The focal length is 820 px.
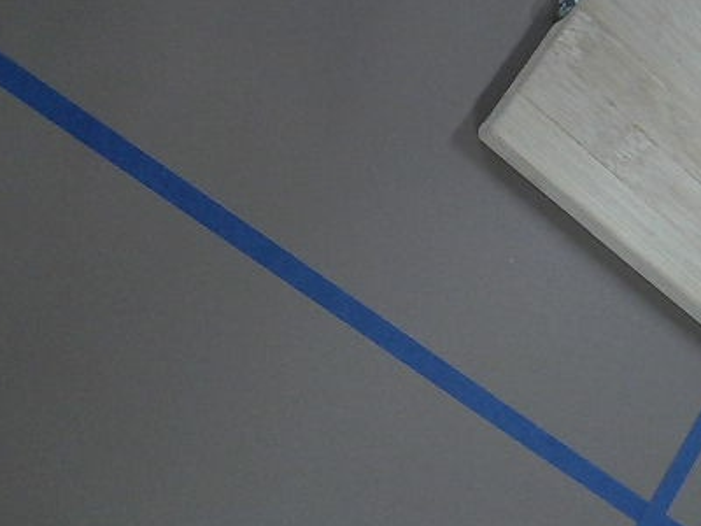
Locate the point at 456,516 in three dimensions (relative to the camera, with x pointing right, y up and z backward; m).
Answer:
(0.043, -0.103, -0.332)

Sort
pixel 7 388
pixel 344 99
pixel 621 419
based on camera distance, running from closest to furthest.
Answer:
pixel 7 388
pixel 344 99
pixel 621 419

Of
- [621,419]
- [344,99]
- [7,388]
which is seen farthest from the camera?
[621,419]

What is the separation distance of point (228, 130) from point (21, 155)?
0.073 metres

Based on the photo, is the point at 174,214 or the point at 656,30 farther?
the point at 656,30

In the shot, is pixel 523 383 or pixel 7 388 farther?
pixel 523 383

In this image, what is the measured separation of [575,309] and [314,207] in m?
0.119

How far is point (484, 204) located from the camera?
0.331m

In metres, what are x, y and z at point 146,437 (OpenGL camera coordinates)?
(-0.075, -0.065, -0.307)

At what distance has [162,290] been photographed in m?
0.307

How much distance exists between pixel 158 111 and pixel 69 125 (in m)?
0.032

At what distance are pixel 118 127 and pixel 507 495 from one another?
8.34 inches

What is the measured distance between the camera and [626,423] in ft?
1.136

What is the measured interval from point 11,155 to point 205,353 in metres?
0.099

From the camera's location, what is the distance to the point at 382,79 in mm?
322

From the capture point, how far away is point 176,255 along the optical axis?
308 millimetres

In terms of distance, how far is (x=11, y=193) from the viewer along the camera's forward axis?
296mm

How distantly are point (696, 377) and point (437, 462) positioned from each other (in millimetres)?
124

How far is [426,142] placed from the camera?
0.326 meters

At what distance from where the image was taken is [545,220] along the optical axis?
1.105ft

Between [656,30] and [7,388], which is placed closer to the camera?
[7,388]

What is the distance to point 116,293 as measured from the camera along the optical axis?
0.997ft

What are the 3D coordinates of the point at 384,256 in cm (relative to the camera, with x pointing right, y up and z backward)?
(1.4, 0.2, -32.3)
